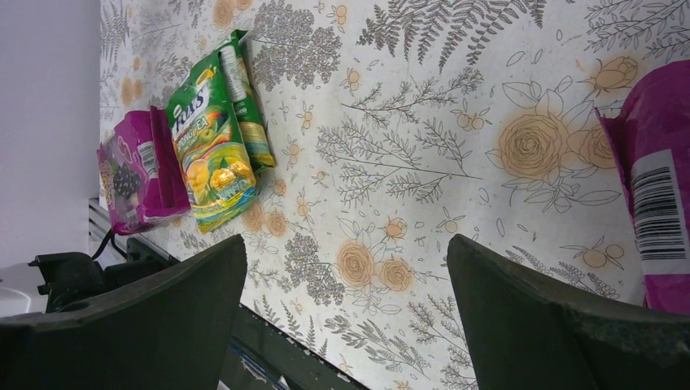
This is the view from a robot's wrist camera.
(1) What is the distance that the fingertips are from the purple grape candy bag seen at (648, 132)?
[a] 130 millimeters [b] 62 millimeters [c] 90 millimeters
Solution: [a]
